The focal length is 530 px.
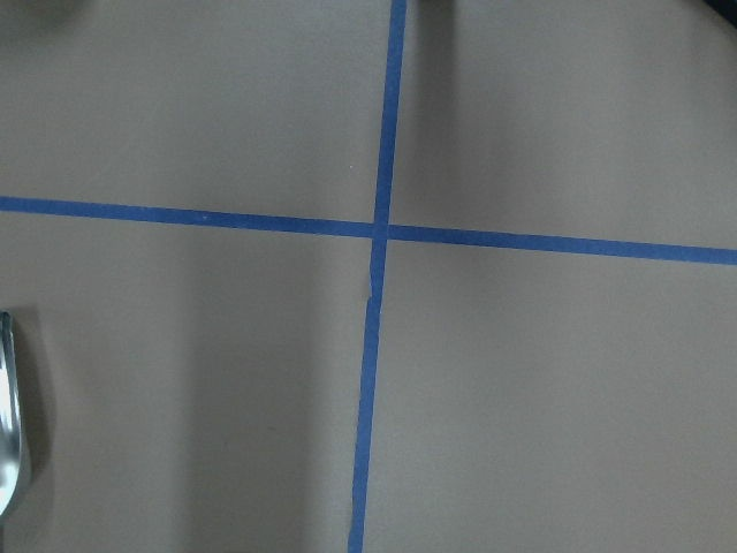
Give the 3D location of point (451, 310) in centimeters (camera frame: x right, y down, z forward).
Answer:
(5.5, 2.4, 35.4)

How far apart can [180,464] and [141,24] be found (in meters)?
0.299

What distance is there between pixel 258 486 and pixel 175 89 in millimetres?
274

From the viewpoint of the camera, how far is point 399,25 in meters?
0.351

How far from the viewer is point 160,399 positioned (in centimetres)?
36.2

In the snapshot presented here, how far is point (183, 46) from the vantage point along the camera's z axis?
0.356 meters

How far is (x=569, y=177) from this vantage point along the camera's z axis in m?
0.349

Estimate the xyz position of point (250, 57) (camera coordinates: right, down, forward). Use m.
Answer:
(-0.080, -0.145, 0.355)

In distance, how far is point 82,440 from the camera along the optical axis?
0.365 m

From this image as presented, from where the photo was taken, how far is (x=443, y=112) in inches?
13.83

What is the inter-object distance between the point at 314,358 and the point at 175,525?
0.150 meters

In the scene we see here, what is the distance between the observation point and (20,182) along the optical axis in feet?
1.189

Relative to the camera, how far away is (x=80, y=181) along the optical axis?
36.1 cm

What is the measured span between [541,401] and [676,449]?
9.4cm

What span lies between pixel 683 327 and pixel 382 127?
238 mm

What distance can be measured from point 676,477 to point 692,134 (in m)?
0.226

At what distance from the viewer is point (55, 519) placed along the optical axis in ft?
1.205

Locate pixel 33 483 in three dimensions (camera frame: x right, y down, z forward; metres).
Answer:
(-0.233, 0.145, 0.368)
